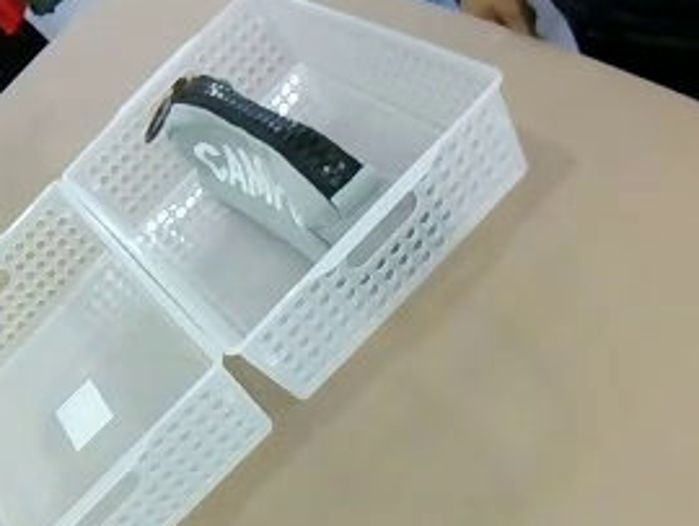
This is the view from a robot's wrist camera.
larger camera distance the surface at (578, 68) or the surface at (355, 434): The surface at (578, 68).
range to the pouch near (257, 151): 57 centimeters.
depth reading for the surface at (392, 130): 64 centimeters.
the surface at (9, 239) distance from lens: 68 centimeters.
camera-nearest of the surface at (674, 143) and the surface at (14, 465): The surface at (674, 143).
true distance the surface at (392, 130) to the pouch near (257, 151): 11 centimeters.
